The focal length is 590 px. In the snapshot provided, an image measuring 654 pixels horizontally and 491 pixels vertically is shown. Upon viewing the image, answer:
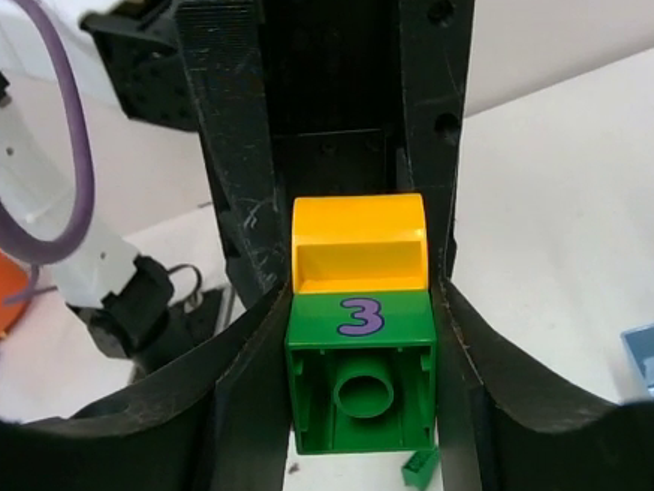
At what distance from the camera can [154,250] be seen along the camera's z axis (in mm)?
886

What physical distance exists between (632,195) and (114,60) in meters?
0.465

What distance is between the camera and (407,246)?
0.455 feet

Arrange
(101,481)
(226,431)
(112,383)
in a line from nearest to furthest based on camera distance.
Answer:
(101,481) < (226,431) < (112,383)

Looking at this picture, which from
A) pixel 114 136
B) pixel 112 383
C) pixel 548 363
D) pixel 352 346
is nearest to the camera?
pixel 352 346

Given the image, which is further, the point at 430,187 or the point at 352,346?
the point at 430,187

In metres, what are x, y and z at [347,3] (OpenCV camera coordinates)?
(0.006, -0.071, 0.171)

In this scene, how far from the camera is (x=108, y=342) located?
59.4 centimetres

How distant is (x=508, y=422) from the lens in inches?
2.39

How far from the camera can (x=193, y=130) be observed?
302mm

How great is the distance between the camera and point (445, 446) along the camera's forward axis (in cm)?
10.5

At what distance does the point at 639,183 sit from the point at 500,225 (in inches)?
5.52

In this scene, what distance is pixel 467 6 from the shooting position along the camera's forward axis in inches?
6.34

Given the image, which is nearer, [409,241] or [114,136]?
[409,241]

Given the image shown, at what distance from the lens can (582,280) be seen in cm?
49.8

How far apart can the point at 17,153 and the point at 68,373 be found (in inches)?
15.20

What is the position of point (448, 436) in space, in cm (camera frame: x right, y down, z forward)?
(2.1, 3.3, 10.2)

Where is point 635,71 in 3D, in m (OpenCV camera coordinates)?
(0.369, -0.209, 0.663)

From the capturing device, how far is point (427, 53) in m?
0.165

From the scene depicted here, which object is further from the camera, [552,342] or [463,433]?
[552,342]

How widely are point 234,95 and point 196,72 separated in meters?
0.011

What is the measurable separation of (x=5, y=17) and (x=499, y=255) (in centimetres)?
43.7

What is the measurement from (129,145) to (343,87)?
28.08 inches
